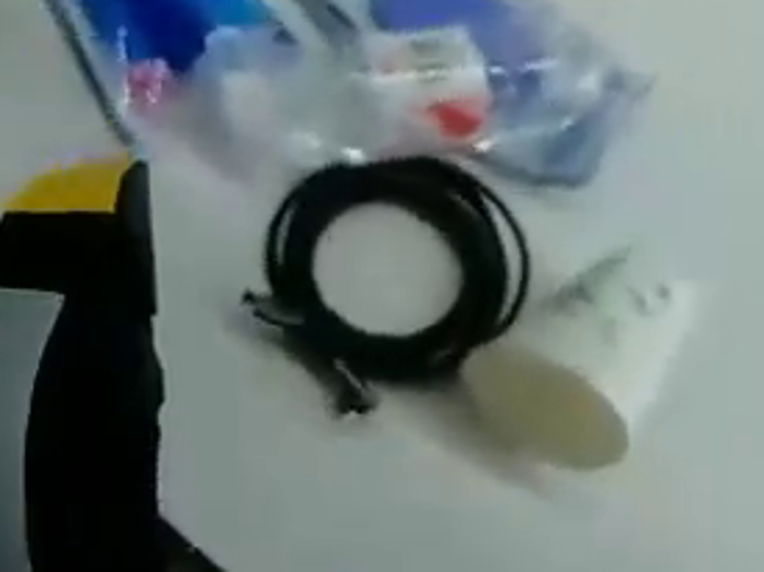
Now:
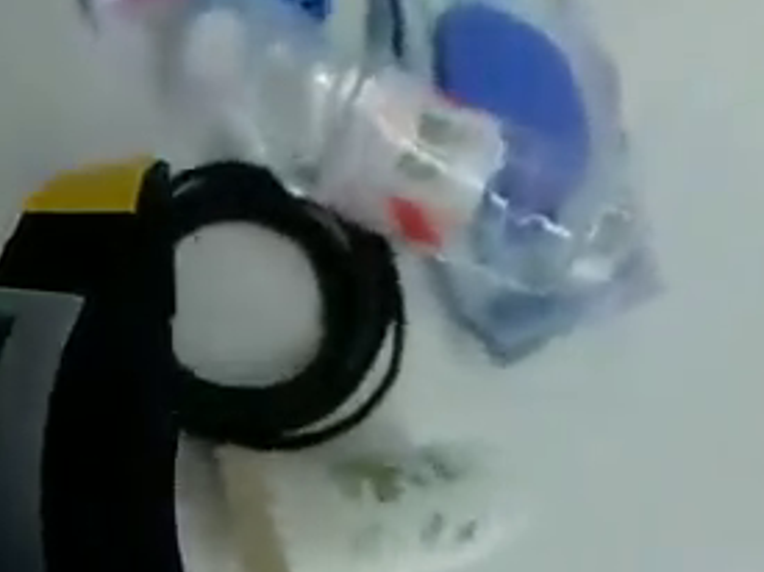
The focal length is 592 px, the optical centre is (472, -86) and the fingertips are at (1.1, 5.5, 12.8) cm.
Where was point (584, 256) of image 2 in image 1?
[578, 77]
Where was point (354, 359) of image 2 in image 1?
[490, 247]
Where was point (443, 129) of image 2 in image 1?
[429, 46]
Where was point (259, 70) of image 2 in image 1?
[284, 97]
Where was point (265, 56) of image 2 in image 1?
[280, 86]
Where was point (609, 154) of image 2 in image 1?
[544, 17]
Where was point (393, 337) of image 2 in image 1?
[504, 221]
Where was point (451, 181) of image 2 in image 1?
[458, 77]
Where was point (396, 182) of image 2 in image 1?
[428, 93]
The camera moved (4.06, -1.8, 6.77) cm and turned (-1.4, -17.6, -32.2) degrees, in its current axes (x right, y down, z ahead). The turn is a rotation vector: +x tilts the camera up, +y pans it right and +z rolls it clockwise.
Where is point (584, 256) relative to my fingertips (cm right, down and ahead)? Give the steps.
Same point in image 1: (578, 77)
Lens distortion: too large to triangulate
Estimated depth ≈ 21.7 cm
Right of the camera ≈ 4.7 cm
Down from the camera ≈ 14.5 cm
From the fingertips = (right, down, depth) - fingertips = (4.7, 14.5, 21.7) - (1.1, 5.5, 12.8) = (3.6, 9.0, 8.9) cm
If I closed now, would that point be between the fingertips? no
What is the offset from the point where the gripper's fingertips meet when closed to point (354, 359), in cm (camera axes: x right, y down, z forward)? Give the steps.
Same point in image 1: (490, 247)
Lens distortion: significant, but it mostly cancels in the depth
Corrected for the turn = (490, 247) rotated by (1.4, 17.6, 32.2) degrees = (487, 240)
Disparity in x = 487 - 354 = 133 px
Pixels from centre = 487 - 472 = 15 px
Depth = (focal length * move right - pixels from centre * move ahead) / disparity = (592 * 4.06 - 15 * 6.77) / 133 = (2403.52 - 101.55) / 133 = 2301.97 / 133 = 17.3 cm
Right of the camera ≈ -4.5 cm
Down from the camera ≈ 16.8 cm
From the fingertips = (right, down, depth) - fingertips = (-4.5, 16.8, 17.3) - (1.1, 5.5, 12.8) = (-5.6, 11.3, 4.5) cm
If I closed now, would that point be between the fingertips? no
